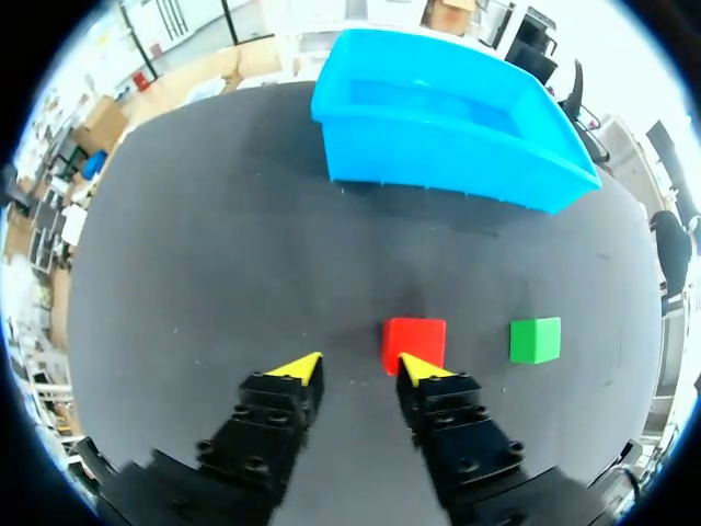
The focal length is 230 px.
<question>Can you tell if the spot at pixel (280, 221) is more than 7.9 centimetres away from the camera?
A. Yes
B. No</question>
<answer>A</answer>
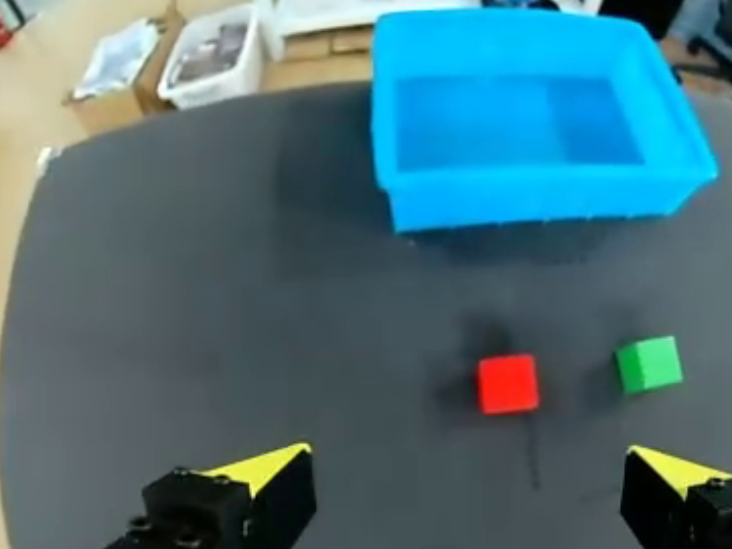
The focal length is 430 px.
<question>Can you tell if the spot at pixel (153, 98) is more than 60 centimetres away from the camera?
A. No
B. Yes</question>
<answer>B</answer>
